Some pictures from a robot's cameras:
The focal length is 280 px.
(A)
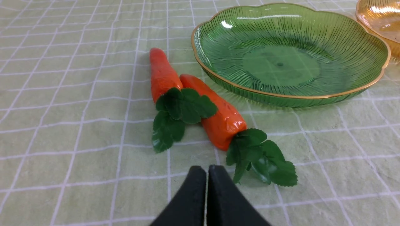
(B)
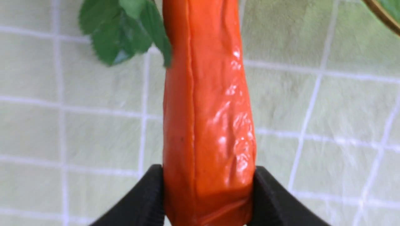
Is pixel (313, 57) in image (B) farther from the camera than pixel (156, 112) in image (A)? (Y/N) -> N.
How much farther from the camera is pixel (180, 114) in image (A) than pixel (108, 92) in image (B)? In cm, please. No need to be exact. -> 13
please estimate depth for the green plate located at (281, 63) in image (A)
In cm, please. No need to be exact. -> 40
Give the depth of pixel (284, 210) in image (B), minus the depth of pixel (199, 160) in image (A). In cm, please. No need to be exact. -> -19
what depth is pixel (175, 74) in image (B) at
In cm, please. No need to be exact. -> 9
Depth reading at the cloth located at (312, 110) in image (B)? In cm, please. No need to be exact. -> 16
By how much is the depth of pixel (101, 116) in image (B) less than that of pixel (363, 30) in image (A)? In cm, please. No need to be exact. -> 22
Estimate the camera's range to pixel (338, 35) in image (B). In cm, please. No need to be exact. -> 15
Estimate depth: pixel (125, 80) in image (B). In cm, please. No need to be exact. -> 16
